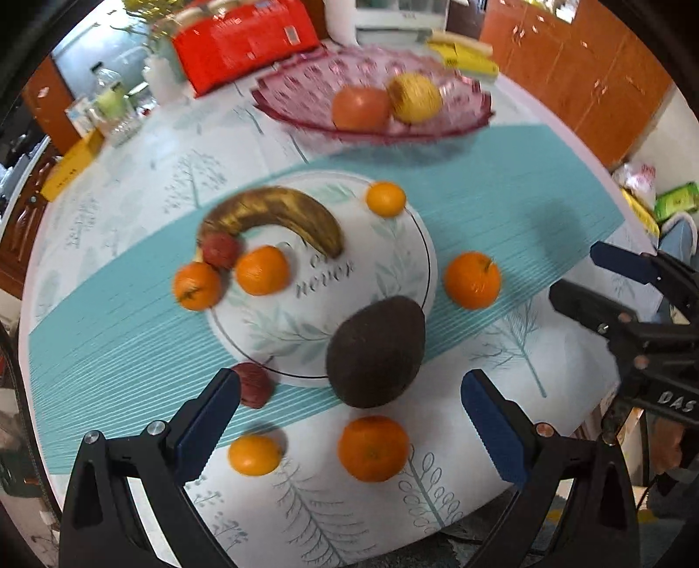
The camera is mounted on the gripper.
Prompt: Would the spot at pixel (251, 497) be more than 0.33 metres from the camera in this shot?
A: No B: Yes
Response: A

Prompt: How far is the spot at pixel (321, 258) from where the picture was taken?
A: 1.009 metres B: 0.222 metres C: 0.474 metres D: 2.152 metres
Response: B

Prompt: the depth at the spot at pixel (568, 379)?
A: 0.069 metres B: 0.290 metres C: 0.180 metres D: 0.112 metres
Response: C

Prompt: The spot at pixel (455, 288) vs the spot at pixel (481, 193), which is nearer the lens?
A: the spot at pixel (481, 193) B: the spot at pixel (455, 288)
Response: B

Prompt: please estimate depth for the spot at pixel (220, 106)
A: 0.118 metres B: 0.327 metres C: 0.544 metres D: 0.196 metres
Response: B

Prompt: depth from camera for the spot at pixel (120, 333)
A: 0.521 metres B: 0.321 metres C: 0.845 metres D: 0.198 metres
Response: D

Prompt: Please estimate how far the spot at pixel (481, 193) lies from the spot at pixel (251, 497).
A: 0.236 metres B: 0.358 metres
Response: B

